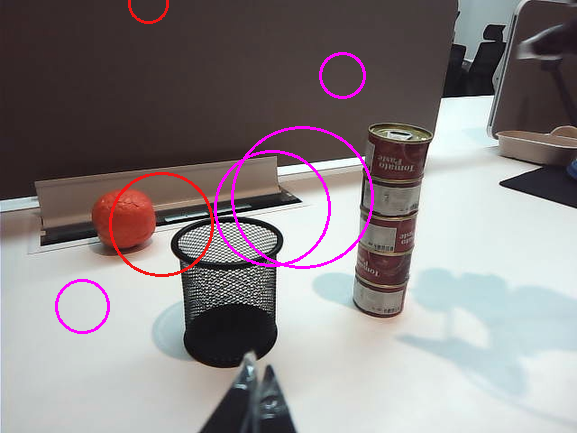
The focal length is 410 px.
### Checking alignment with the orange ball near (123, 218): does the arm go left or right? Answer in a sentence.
To reach the orange ball near (123, 218), the hand has to go left.

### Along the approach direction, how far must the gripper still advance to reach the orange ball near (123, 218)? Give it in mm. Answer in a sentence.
The orange ball near (123, 218) lies ahead of the gripper tips, along the gripper axis, by 355 mm.

